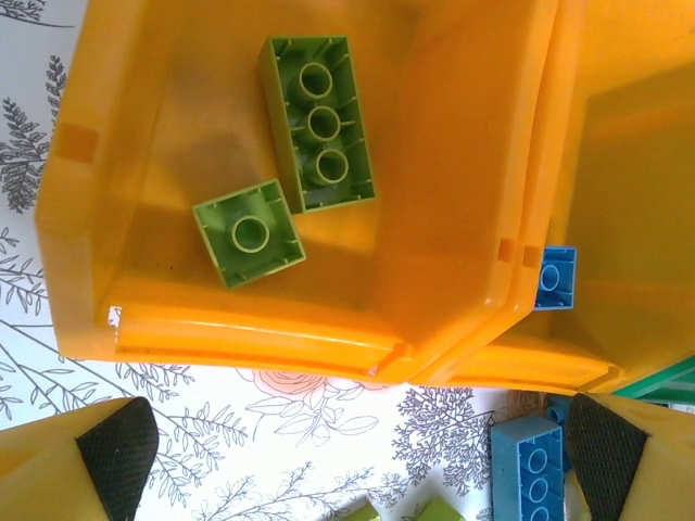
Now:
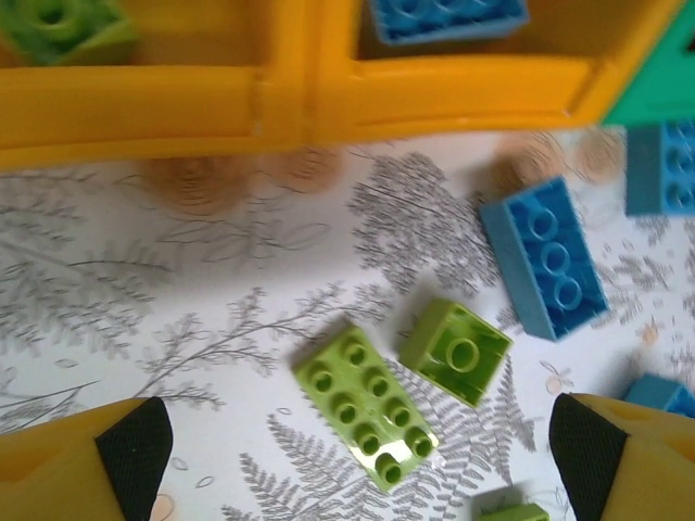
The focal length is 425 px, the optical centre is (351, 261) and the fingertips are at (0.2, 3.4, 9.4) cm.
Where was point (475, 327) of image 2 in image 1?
out of view
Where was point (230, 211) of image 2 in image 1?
[310, 394]
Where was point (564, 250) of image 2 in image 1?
[545, 483]
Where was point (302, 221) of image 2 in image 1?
[360, 413]
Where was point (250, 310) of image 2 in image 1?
[296, 480]
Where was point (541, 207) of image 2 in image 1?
[539, 448]
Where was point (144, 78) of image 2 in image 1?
[324, 333]
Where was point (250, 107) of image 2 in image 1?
[380, 360]
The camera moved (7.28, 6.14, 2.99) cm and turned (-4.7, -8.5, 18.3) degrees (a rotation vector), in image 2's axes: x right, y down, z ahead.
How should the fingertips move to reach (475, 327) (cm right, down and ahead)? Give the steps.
Match in image 1: out of view, so can't triangulate
Depth ≈ 17.6 cm
Right of the camera = (x − centre x) × depth / focal length = (475 − 351) × 17.6 / 425 = 5.1 cm
Down from the camera = (y − centre y) × depth / focal length = (327 − 261) × 17.6 / 425 = 2.7 cm
Offset = (right, down, depth) − fingertips = (5.1, 2.7, 17.6) − (0.2, 3.4, 9.4) = (4.9, -0.7, 8.2) cm
Between the fingers? no
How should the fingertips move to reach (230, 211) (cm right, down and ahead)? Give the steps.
Match in image 1: (310, 394)
Lens distortion: small
Without the rotation = (310, 394) rotated by (4.7, 8.5, -18.3) degrees = (410, 354)
Parallax in x = 410 − 230 = 180 px
Pixels from centre = 410 − 351 = 59 px
Depth = (focal length × move right − pixels from centre × move ahead) / parallax = (425 × 7.28 − 59 × 2.99) / 180 = (3094 − 176.41) / 180 = 2917.59 / 180 = 16.2 cm
Right of the camera = (x − centre x) × depth / focal length = (230 − 351) × 16.2 / 425 = -4.6 cm
Down from the camera = (y − centre y) × depth / focal length = (211 − 261) × 16.2 / 425 = -1.9 cm
Offset = (right, down, depth) − fingertips = (-4.6, -1.9, 16.2) − (0.2, 3.4, 9.4) = (-4.8, -5.3, 6.8) cm
Between the fingers? no
